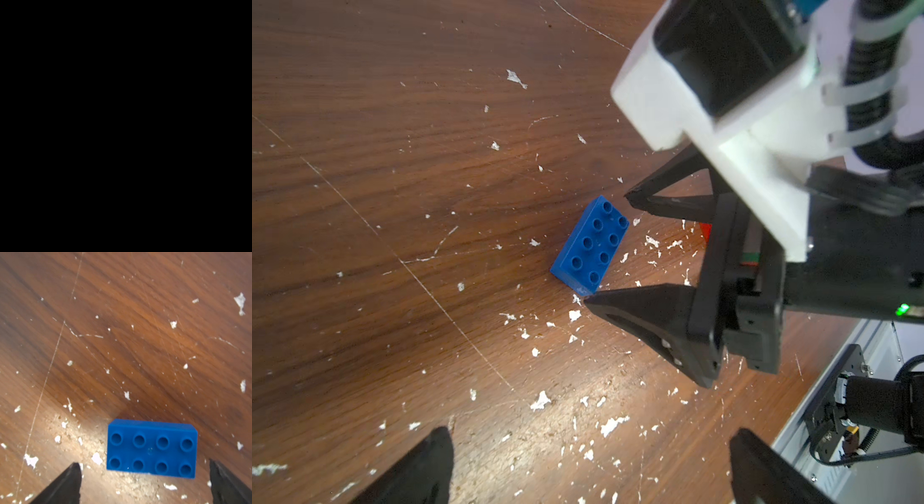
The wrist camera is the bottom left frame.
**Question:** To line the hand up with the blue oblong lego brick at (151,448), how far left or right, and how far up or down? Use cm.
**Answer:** 0.6 centimeters to the right, 0.7 centimeters up

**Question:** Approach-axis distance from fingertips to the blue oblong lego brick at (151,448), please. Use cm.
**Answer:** 1.2 centimeters

